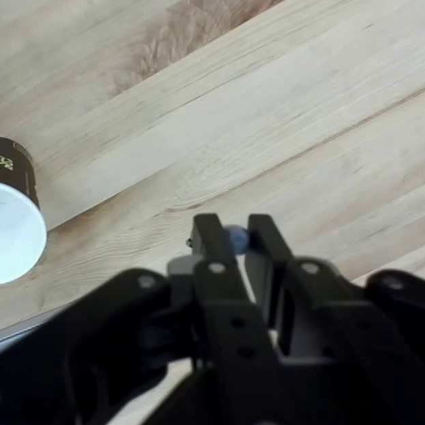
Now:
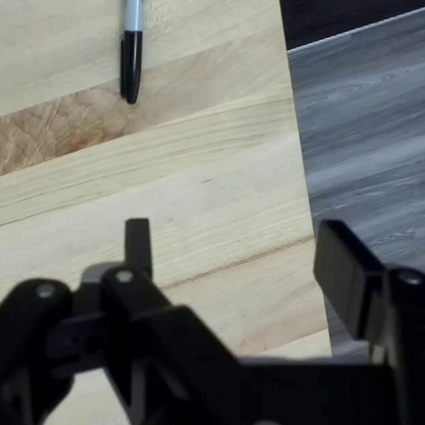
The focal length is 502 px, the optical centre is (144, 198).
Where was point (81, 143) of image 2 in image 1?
[253, 11]
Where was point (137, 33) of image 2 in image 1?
out of view
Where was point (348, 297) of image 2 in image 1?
on the gripper
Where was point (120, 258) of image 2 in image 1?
[291, 116]
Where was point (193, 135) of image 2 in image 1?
out of view
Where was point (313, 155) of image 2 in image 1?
hidden
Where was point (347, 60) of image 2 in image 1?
out of view
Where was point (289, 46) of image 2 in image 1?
out of view
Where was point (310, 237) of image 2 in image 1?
out of view
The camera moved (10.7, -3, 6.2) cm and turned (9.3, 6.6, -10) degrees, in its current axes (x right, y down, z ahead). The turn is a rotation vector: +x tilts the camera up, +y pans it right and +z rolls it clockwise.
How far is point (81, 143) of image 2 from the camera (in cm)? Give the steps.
Same point in image 1: (253, 11)
Lens distortion: small
Without the rotation = (253, 11) rotated by (-9.3, -6.6, 10) degrees = (212, 117)
Shift in x = 212 − 81 = 131 px
Pixels from centre = 212 − 144 = 68 px
Depth = (focal length × move right − pixels from centre × move ahead) / shift = (502 × 10.7 − 68 × 6.2) / 131 = (5371.4 − 421.6) / 131 = 4949.8 / 131 = 37.8 cm
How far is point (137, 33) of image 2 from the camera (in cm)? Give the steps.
Same point in image 1: out of view, so can't triangulate
Estimated depth ≈ 34.8 cm
